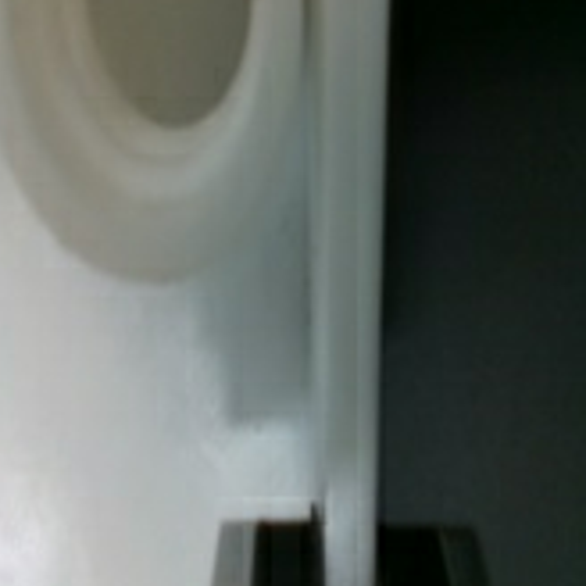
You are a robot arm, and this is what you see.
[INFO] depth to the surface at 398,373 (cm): 10
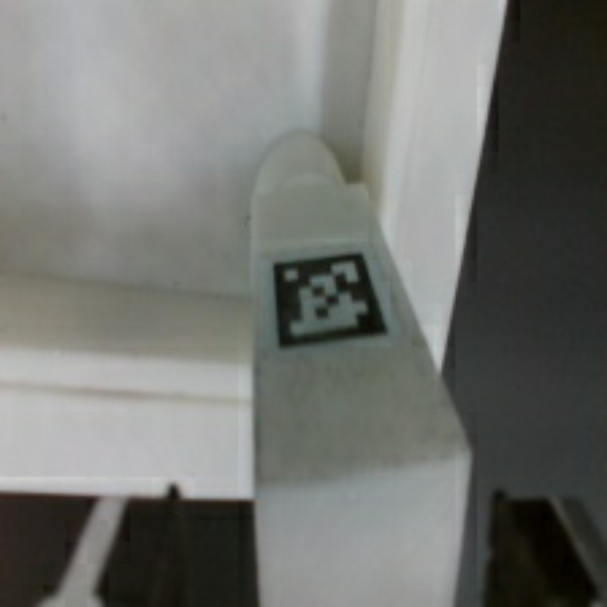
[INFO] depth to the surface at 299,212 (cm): 10
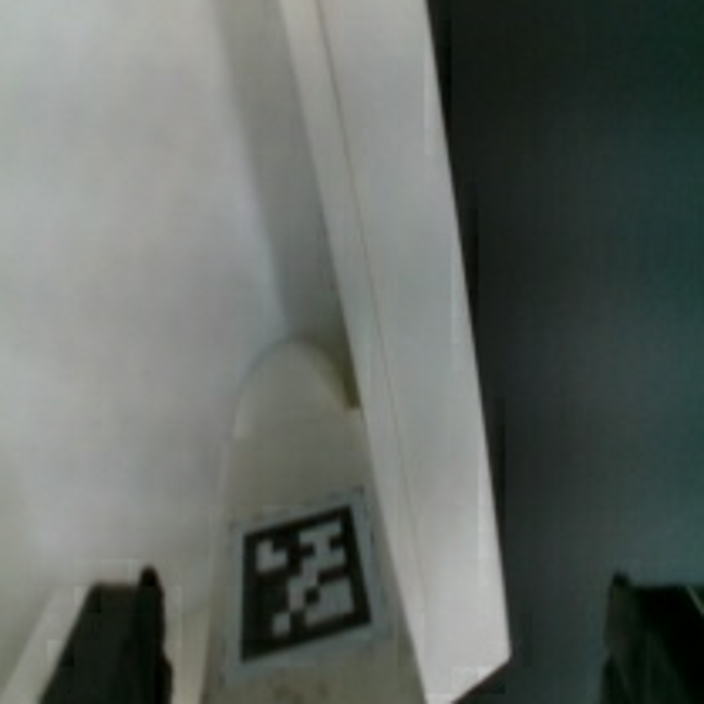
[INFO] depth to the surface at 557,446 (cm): 17
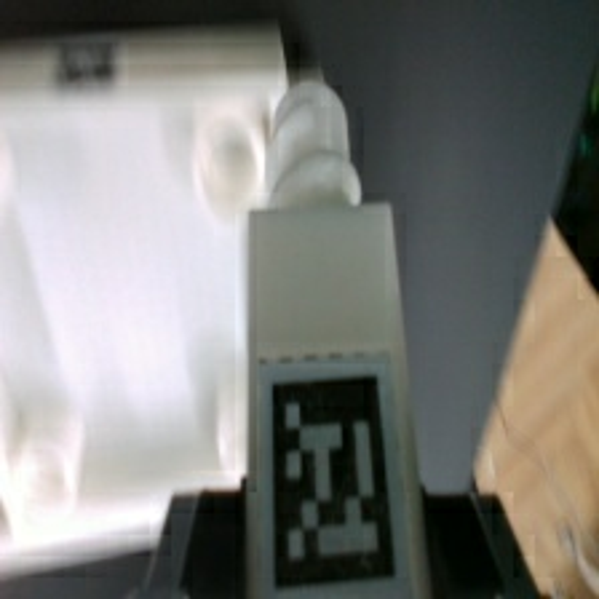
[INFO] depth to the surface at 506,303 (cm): 31
